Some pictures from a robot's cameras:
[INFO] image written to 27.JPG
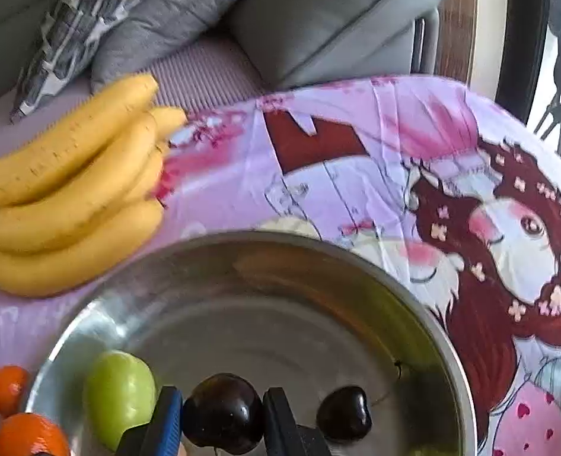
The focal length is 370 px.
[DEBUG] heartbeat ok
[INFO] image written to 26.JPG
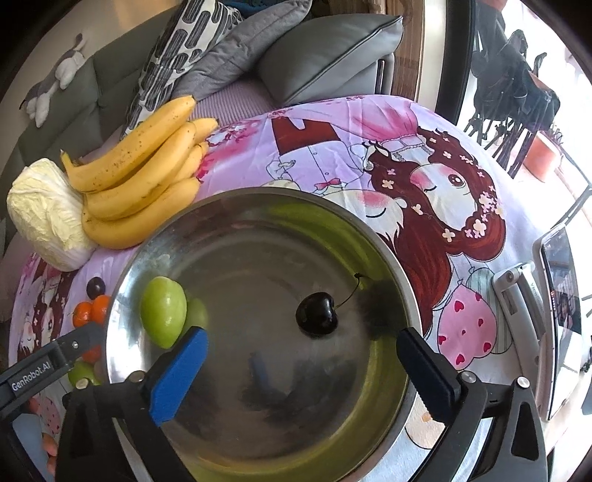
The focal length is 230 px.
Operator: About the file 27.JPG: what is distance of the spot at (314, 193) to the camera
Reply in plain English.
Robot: The estimated depth of the spot at (314, 193) from the camera is 28.4 cm.
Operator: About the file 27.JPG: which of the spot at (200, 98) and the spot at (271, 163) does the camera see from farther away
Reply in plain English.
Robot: Comparing how far the spot at (200, 98) and the spot at (271, 163) are from the camera, the farther is the spot at (200, 98).
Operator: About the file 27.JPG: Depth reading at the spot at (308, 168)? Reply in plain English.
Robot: Judging by eye, the spot at (308, 168) is 30.6 cm from the camera.
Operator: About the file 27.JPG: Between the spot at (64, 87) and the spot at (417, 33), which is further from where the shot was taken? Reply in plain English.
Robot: From the camera's viewpoint, the farther of the spot at (417, 33) and the spot at (64, 87) is the spot at (64, 87).
